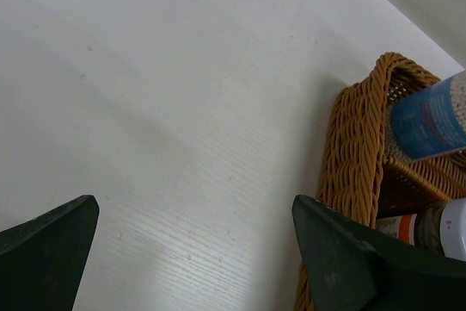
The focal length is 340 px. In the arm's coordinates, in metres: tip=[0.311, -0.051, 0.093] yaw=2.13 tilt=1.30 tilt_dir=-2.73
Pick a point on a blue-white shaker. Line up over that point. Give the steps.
Blue-white shaker: pixel (443, 119)
Going straight down, the gripper lands at: (140, 233)
Offset right in the picture ≈ 0.204 m
Offset up in the picture ≈ 0.087 m
Picture right, in the arm's axes = (cos(yaw), sin(yaw)) = (cos(2.13), sin(2.13)) = (-0.531, 0.848)
Picture up, in the arm's axes = (-sin(yaw), cos(yaw)) = (-0.848, -0.531)
Move = offset right × picture right + offset up × picture up = 0.204 × (-0.531, 0.848) + 0.087 × (-0.848, -0.531) = (-0.182, 0.127) m
Target = tip + move = (0.311, -0.051) + (-0.182, 0.127) = (0.129, 0.076) m
Distance to move = √((-0.182)² + 0.127²) = 0.222 m
Already lined up (within 0.02 m)? 0.222 ≥ 0.02, so no
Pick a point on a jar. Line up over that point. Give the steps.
Jar: pixel (460, 230)
Going straight down, the gripper lands at: (140, 233)
Offset right in the picture ≈ 0.163 m
Offset up in the picture ≈ -0.003 m
Picture right, in the arm's axes = (cos(yaw), sin(yaw)) = (cos(2.13), sin(2.13)) = (-0.531, 0.848)
Picture up, in the arm's axes = (-sin(yaw), cos(yaw)) = (-0.848, -0.531)
Move = offset right × picture right + offset up × picture up = 0.163 × (-0.531, 0.848) + (-0.003) × (-0.848, -0.531) = (-0.084, 0.140) m
Target = tip + move = (0.311, -0.051) + (-0.084, 0.140) = (0.227, 0.089) m
Distance to move = √((-0.084)² + 0.140²) = 0.163 m
Already lined up (within 0.02 m)? 0.163 ≥ 0.02, so no
